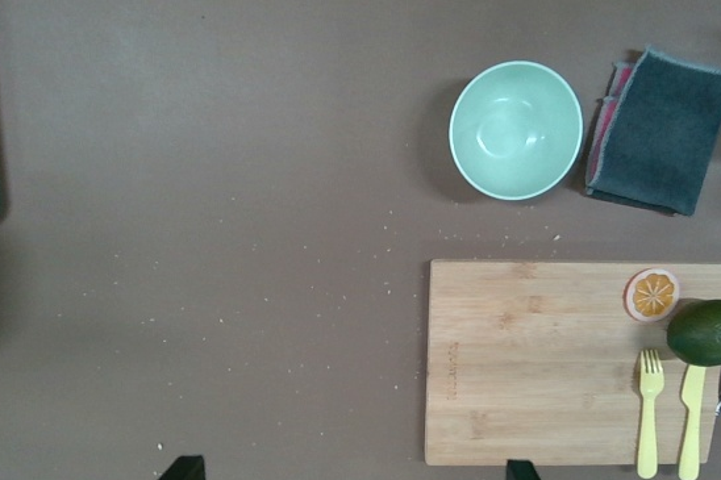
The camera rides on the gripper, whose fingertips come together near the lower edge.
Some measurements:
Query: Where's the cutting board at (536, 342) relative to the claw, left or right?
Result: Right
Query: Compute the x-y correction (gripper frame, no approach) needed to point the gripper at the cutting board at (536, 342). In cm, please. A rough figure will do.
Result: Right by 17 centimetres and down by 4 centimetres
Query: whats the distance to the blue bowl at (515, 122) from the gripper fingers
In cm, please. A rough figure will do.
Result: 41 centimetres
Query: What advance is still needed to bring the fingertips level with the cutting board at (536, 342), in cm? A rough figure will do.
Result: 38 centimetres
